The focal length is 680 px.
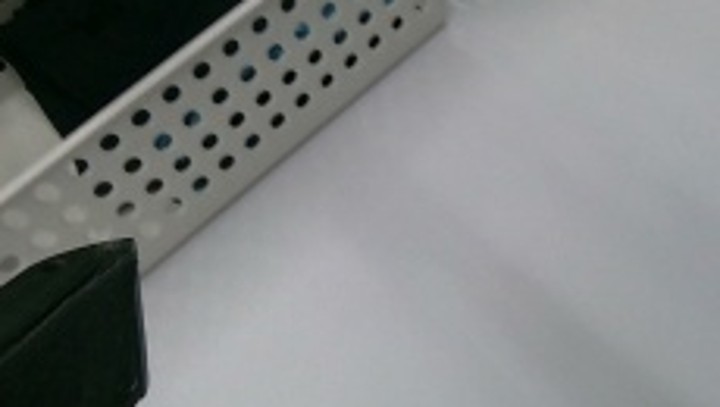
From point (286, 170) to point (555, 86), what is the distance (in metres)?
0.132

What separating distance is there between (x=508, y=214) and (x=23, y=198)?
7.26 inches

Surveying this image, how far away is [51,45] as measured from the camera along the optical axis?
0.386 metres

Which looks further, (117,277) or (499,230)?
(499,230)

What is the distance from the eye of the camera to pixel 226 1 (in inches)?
15.12

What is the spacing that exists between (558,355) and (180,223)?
176 millimetres

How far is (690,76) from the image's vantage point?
28.1cm

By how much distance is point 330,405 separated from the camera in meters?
0.256

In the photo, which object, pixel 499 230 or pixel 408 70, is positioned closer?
pixel 499 230

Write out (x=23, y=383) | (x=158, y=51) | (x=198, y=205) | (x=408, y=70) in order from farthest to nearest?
(x=158, y=51) → (x=408, y=70) → (x=198, y=205) → (x=23, y=383)

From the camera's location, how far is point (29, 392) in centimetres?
6.6

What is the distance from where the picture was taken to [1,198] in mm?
250

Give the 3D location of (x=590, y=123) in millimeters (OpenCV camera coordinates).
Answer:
(99, -34, 286)

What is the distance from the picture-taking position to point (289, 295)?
0.949ft

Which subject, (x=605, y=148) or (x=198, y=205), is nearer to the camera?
(x=605, y=148)

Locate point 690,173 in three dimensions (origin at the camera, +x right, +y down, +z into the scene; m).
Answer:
(0.129, -0.012, 0.257)

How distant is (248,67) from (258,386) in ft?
0.433

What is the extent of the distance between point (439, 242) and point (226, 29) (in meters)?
0.118

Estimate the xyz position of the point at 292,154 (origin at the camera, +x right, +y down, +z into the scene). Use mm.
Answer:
(-32, -23, 333)

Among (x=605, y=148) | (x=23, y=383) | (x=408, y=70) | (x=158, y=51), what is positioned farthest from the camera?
(x=158, y=51)

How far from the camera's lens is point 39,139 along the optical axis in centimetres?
40.4

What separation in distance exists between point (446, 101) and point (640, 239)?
0.375ft

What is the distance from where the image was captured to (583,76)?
301 mm
